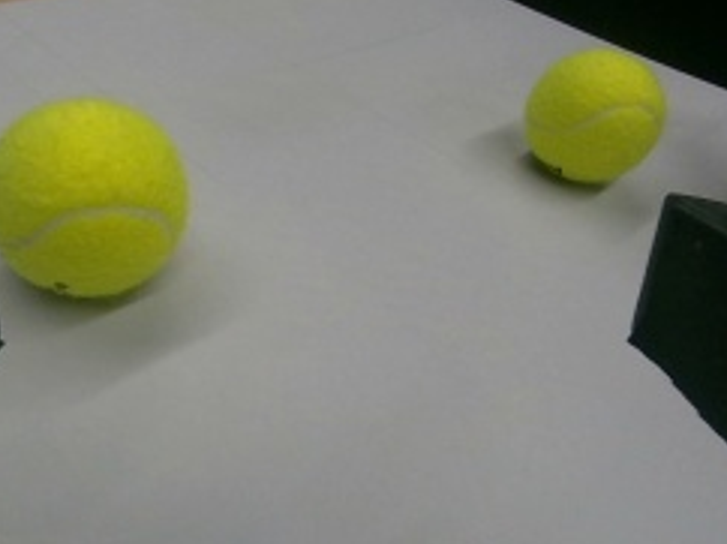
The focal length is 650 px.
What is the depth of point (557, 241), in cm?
30.4
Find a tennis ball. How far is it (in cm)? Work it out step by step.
Pixel: (85, 184)
Endpoints: (84, 100), (84, 296)
Apparent size = 296 - 100 = 196 px
Actual size ~ 6.2 cm
Depth = focal length * actual size / apparent size = 650 * 6.2 / 196 = 20.6 cm
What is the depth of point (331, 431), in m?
0.204
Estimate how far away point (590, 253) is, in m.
0.299
